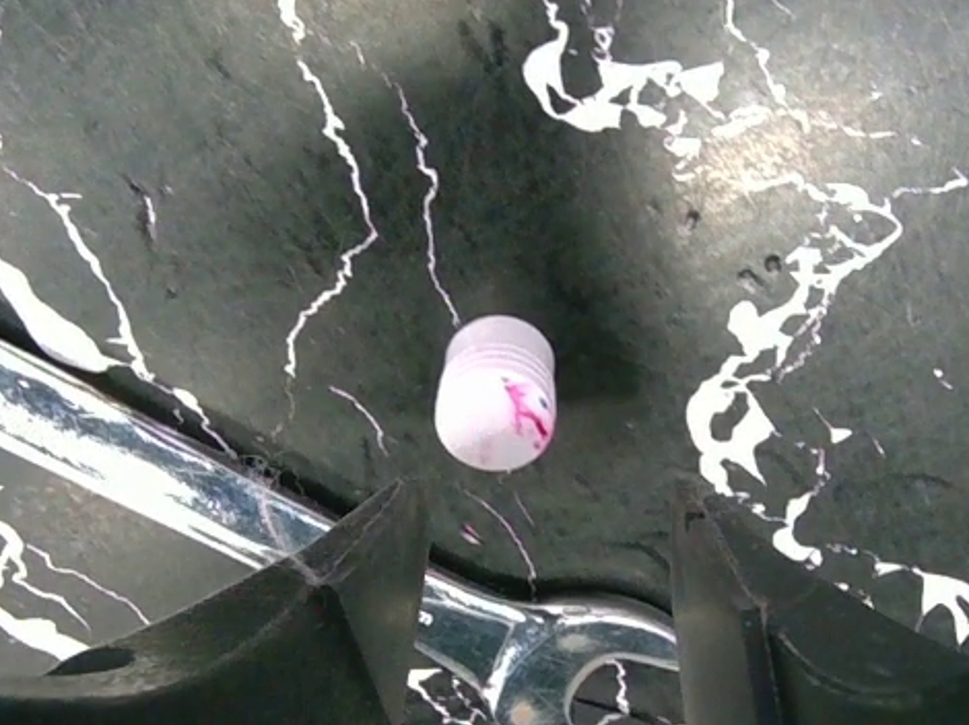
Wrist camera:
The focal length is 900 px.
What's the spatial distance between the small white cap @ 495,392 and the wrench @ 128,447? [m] About 0.07 m.
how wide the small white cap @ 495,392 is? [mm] About 20 mm.
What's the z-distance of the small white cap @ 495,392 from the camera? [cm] About 15 cm.
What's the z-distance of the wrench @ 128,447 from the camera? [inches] About 6 in.
